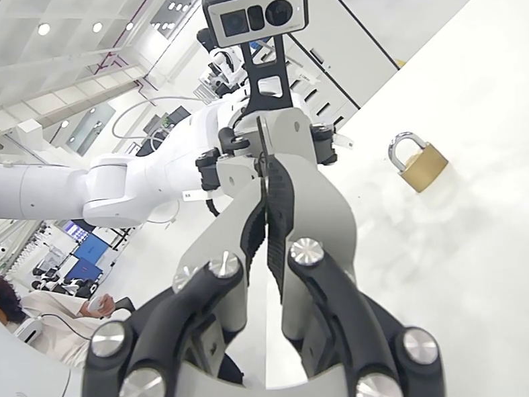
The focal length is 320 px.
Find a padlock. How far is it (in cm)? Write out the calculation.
Position in the image: (422, 168)
Edge pixels: (399, 173), (429, 143)
Size in pixels = sqrt((429 - 399)^2 + (173 - 143)^2) = 42 px
Actual size: about 4.2 cm
Depth = focal length * actual size / size in pixels = 320 * 4.2 / 42 = 32.0 cm
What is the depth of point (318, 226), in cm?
11.1
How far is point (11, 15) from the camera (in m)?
3.952
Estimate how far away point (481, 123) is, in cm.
32.6
